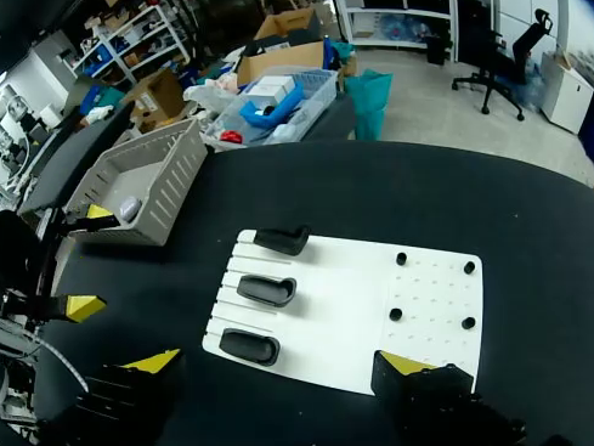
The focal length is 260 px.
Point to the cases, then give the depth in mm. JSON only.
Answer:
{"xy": [265, 289], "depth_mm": 245}

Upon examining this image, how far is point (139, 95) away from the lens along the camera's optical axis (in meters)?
2.016

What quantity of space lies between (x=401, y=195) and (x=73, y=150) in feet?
5.443

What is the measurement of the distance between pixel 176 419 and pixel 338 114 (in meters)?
0.763

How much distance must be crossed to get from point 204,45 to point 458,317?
3848 millimetres

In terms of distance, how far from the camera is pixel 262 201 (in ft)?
1.193

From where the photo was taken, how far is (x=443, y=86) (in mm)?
1756

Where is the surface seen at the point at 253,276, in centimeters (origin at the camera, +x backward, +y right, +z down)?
(-25.7, -4.5, 5.5)

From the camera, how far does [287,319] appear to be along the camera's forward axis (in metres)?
0.252

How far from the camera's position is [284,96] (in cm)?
64.9

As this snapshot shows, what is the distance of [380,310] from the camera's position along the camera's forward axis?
0.768 ft

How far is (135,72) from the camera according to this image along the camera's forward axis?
2867 mm

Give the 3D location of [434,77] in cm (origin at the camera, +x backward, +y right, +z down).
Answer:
(-187.0, 128.2, -140.9)

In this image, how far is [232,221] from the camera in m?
0.356

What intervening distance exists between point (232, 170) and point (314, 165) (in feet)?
0.460

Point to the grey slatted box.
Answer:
[147,179]

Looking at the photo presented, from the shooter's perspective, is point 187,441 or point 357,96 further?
point 357,96

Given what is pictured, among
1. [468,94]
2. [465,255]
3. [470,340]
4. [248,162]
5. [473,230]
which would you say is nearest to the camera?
[470,340]

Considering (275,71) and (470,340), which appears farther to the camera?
(275,71)
